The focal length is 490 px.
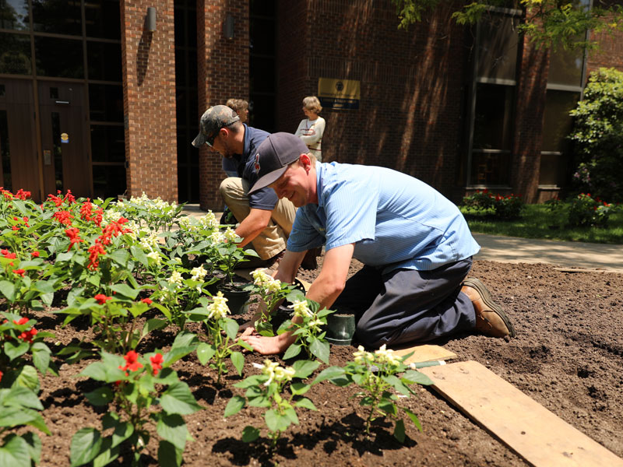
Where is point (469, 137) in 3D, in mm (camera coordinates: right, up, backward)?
(4228, 2578, -12944)

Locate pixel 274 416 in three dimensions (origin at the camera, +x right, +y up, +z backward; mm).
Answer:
(-121, -602, -1603)

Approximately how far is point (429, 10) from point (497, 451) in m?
12.2

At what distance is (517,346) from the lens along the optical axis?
119 inches

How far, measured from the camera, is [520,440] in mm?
1976

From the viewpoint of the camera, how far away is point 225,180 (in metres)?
4.82

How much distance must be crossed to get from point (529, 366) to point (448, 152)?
10818 mm

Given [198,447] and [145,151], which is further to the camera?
[145,151]

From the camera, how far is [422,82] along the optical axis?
12341 mm

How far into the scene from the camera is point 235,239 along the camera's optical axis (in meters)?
3.25

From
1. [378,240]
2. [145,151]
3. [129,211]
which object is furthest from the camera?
[145,151]

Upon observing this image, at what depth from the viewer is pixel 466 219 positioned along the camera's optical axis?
1066cm

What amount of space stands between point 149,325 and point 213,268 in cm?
115

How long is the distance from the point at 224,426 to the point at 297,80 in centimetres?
1062

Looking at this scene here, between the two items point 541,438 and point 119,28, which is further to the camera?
point 119,28

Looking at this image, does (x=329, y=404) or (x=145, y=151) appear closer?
(x=329, y=404)

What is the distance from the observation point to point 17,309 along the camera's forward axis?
248cm

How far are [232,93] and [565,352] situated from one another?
30.1 feet

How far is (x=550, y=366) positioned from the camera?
9.17ft

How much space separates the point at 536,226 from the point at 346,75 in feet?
17.9

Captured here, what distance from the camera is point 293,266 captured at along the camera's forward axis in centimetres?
302

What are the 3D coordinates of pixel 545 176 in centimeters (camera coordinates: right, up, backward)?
(700, 171, -1439)

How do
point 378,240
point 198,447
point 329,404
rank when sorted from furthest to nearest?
point 378,240 → point 329,404 → point 198,447
